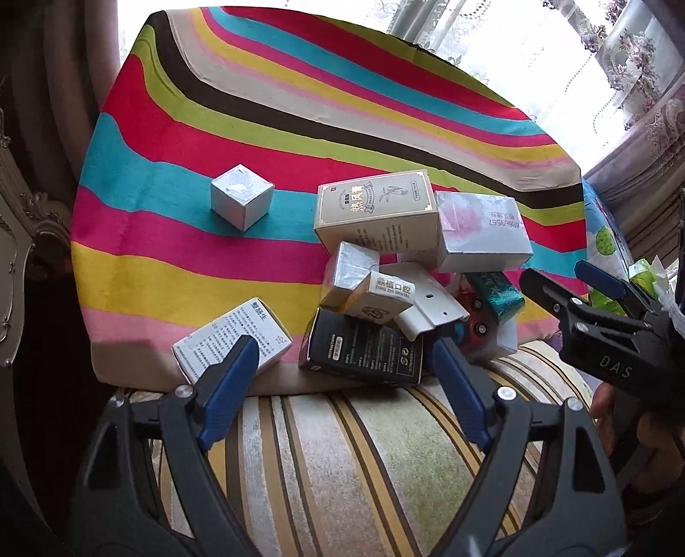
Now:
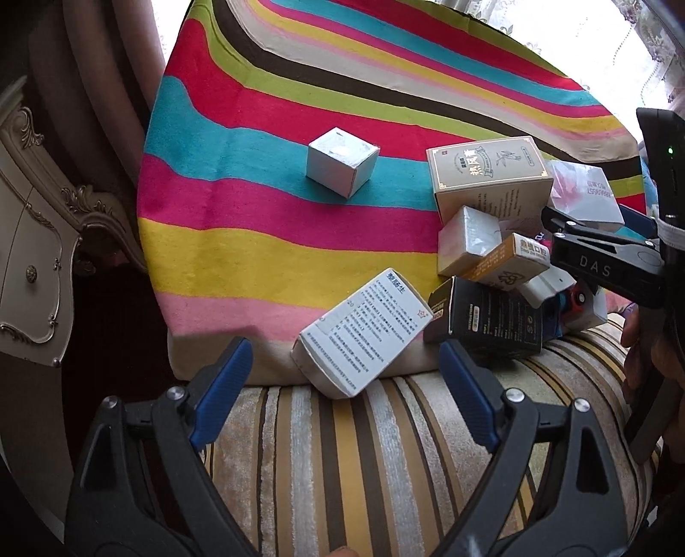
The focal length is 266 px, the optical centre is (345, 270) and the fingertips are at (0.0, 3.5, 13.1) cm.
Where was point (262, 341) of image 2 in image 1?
[155, 353]
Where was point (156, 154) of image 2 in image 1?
[88, 186]
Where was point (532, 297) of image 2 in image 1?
[408, 330]
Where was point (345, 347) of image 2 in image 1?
[206, 361]
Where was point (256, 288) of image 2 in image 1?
[154, 308]
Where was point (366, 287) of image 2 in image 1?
[231, 313]
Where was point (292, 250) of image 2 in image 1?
[187, 277]
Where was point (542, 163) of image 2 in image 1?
[429, 197]
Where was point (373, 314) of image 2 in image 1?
[233, 336]
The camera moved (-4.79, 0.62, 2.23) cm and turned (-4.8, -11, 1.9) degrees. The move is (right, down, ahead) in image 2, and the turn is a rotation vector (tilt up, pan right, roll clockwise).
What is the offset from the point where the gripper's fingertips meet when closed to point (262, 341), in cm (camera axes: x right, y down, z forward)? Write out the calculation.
In image 1: (155, 353)
Lens distortion: too large to triangulate
Depth by eye ≈ 13.4 cm
Right of the camera ≈ -4.4 cm
Down from the camera ≈ 3.8 cm
From the fingertips = (right, down, depth) − fingertips = (-4.4, 3.8, 13.4) − (0.0, 3.5, 13.1) = (-4.4, 0.3, 0.3) cm
Would closing now pinch that exact spot? maybe
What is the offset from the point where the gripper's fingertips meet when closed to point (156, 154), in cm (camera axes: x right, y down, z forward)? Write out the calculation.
In image 1: (88, 186)
Lens distortion: large, but it mostly cancels out here
Corrected for the turn = (88, 186) rotated by (4.8, 11, -1.9) degrees = (165, 182)
Disparity in y = 182 − 154 = 28 px
Pixels from centre = 182 − 270 = -88 px
Depth = (focal length × move down − pixels from centre × move ahead) / disparity = (266 × 0.62 − (-88) × 2.23) / 28 = (164.92 − (-196.24)) / 28 = 361.16 / 28 = 12.9 cm
Right of the camera ≈ -12.4 cm
Down from the camera ≈ -7.7 cm
From the fingertips = (right, down, depth) − fingertips = (-12.4, -7.7, 12.9) − (0.0, 3.5, 13.1) = (-12.4, -11.2, -0.2) cm
Would closing now pinch that exact spot? no
